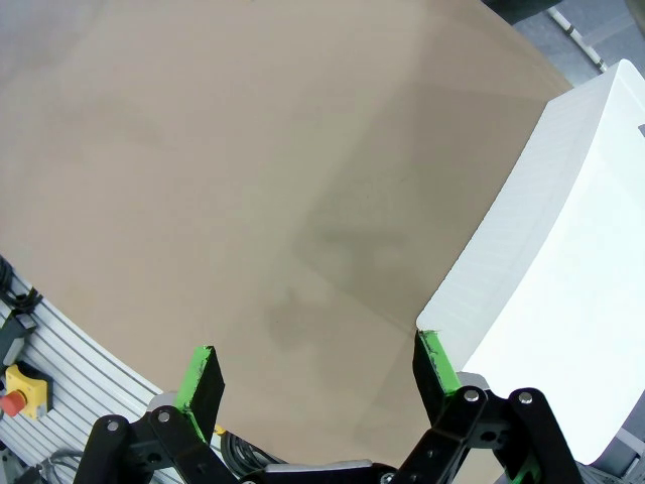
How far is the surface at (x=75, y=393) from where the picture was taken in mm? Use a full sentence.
The surface at (x=75, y=393) has a depth from the camera of 488mm.
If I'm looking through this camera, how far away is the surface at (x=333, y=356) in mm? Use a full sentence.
From the lens, the surface at (x=333, y=356) is about 370mm away.
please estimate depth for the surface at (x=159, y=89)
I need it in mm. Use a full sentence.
In this image, the depth of the surface at (x=159, y=89) is roughly 332mm.
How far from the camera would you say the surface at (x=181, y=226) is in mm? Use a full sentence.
The surface at (x=181, y=226) lies at roughly 348mm from the camera.
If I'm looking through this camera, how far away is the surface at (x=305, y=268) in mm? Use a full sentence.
The camera depth at the surface at (x=305, y=268) is 360mm.
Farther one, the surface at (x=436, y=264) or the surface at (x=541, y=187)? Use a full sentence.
Between the surface at (x=436, y=264) and the surface at (x=541, y=187), the object deeper in the scene is the surface at (x=436, y=264).
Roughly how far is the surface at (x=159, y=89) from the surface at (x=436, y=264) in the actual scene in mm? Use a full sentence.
From the surface at (x=159, y=89) to the surface at (x=436, y=264) it is 346mm.
